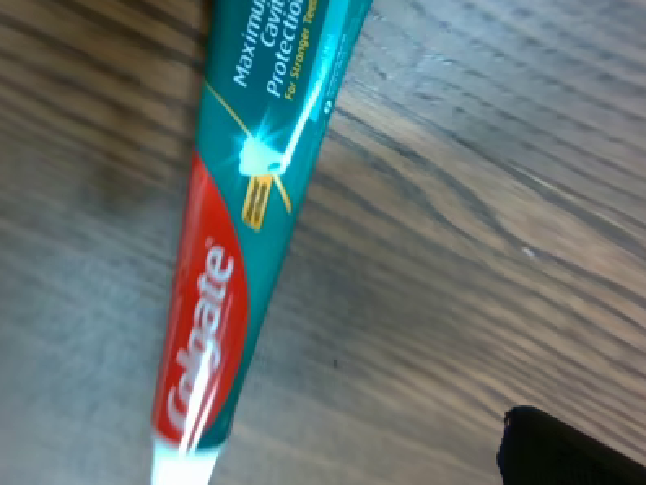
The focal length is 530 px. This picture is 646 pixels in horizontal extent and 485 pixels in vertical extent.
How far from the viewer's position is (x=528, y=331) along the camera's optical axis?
6.03 inches

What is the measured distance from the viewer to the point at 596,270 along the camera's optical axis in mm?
148

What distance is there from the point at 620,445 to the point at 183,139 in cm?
15.8

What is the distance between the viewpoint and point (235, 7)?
0.100 metres

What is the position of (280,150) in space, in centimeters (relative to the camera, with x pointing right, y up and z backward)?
(-0.9, 1.9, -10.7)

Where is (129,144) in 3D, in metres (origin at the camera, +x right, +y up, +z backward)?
(-0.045, 0.023, -0.119)

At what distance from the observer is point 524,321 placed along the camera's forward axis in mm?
152

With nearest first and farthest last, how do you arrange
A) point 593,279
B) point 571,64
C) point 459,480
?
point 571,64 → point 593,279 → point 459,480

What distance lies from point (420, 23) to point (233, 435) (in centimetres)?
12.2

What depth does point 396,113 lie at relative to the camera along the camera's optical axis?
12.4 cm

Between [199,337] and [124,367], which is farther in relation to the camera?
[124,367]

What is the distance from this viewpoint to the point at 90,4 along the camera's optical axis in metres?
0.106

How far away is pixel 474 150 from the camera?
0.427 ft

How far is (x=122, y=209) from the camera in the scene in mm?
125

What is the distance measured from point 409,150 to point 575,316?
6.7 cm

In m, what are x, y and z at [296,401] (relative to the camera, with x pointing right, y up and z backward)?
(-0.008, -0.046, -0.154)

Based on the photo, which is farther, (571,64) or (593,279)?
(593,279)

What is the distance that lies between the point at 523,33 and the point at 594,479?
0.293 feet

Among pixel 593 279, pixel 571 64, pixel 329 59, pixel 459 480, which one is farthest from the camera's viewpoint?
pixel 459 480

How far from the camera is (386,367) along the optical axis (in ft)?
0.501

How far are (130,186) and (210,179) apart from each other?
0.092 feet

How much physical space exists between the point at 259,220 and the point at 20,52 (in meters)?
0.065
